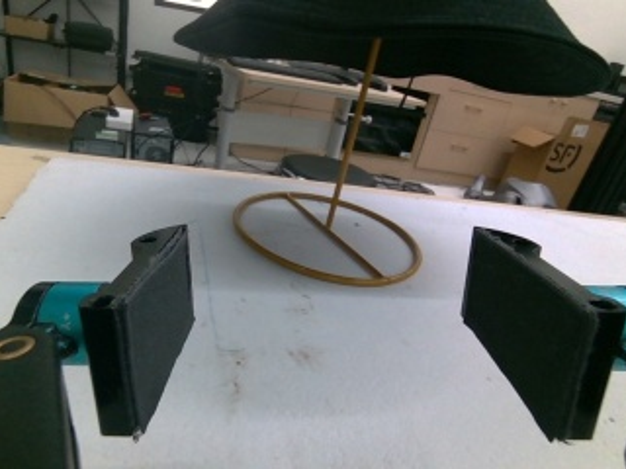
1. I'd like the distance from the camera to the point at <296, 108>. I need it in feet. A rough figure will do.
approximately 8 feet
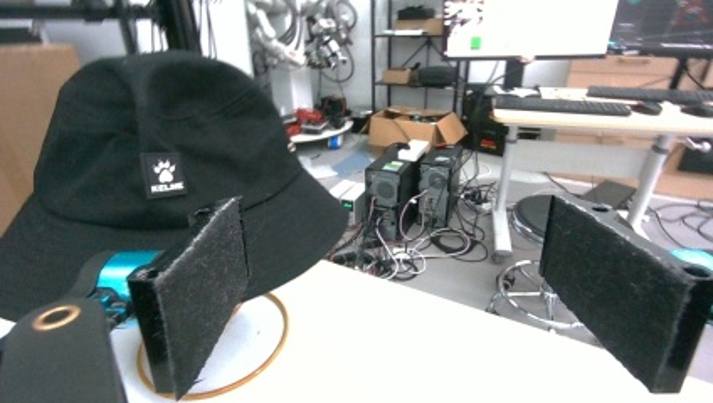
2. I'd like the distance from the camera to the point at <414, 162>. I need it in feet. A rough figure will do.
approximately 6 feet
